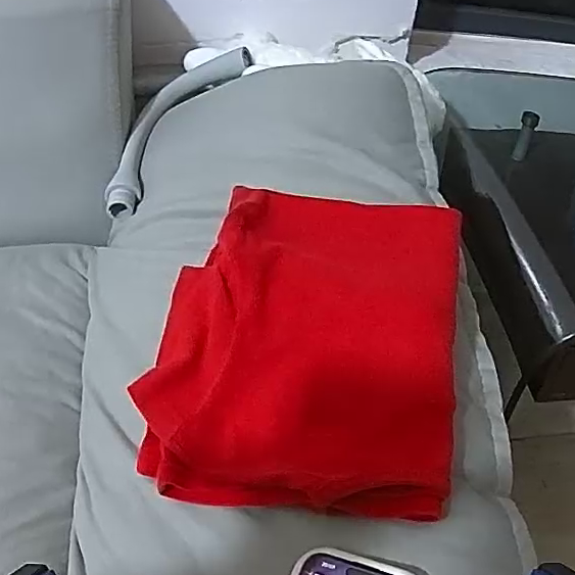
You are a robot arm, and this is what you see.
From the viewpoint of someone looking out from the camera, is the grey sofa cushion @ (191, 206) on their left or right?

Left

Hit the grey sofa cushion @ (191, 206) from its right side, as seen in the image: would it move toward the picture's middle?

No

